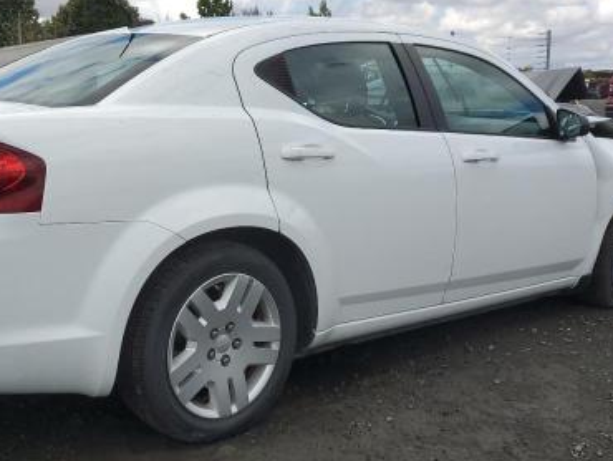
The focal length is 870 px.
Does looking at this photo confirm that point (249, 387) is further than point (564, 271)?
No

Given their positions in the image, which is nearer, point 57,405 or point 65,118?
point 65,118

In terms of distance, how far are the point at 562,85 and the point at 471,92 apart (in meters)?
11.9

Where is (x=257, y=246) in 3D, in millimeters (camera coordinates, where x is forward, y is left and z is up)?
(3139, 177, -57)

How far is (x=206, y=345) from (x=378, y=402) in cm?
89

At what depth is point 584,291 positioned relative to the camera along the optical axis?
484 centimetres

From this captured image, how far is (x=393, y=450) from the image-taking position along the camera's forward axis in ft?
10.1

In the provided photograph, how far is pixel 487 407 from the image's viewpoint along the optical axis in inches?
139

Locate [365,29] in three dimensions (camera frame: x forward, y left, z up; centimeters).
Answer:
(370, -24, 85)

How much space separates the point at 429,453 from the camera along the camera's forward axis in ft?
10.1

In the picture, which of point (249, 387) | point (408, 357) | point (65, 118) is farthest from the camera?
point (408, 357)

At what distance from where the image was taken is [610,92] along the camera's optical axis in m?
15.0

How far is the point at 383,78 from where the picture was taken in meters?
3.67

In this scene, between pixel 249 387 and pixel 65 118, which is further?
pixel 249 387

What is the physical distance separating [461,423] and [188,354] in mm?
1110

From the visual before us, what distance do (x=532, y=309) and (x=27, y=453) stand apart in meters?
2.98

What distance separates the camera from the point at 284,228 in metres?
3.09

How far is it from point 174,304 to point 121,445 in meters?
0.60

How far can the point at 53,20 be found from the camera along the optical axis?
216 feet

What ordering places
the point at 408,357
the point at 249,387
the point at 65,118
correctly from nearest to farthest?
the point at 65,118
the point at 249,387
the point at 408,357

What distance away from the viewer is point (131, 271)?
8.87 ft

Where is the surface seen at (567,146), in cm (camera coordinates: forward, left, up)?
(436, -126, 41)

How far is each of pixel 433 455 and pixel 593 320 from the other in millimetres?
1973
